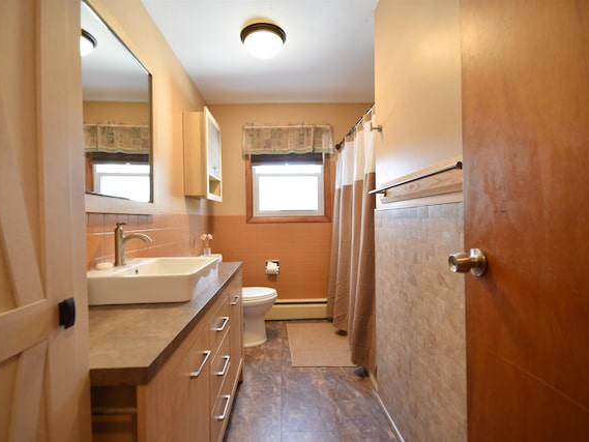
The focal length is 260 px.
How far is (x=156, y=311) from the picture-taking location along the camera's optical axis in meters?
0.90

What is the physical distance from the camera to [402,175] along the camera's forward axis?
1.24 metres

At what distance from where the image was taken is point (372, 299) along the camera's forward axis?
188cm

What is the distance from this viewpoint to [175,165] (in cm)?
194

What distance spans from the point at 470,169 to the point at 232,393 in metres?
1.58

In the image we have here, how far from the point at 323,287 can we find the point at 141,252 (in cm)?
197

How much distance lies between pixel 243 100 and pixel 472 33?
2541 mm

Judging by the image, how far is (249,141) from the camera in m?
2.84

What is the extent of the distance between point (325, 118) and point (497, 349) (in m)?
2.75

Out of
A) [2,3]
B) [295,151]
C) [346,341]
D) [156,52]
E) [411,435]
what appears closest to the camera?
[2,3]

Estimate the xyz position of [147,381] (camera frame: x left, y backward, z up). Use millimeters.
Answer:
(317, -558, -346)

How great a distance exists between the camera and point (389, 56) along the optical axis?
4.52 feet

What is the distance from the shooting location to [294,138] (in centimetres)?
286

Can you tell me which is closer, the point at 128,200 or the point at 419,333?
the point at 419,333

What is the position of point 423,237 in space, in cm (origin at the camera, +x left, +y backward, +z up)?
(-51, -104, -7)

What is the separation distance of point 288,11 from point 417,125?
3.94 feet

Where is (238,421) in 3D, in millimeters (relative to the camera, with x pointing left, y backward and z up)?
(317, -1477, -1136)

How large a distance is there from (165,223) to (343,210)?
1.50 m

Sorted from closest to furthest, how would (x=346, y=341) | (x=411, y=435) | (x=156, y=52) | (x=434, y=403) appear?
(x=434, y=403) → (x=411, y=435) → (x=156, y=52) → (x=346, y=341)

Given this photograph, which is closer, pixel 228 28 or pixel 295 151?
pixel 228 28

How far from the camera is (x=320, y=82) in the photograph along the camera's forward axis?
249cm

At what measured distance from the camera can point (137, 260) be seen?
138 centimetres

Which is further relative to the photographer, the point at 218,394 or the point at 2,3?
the point at 218,394
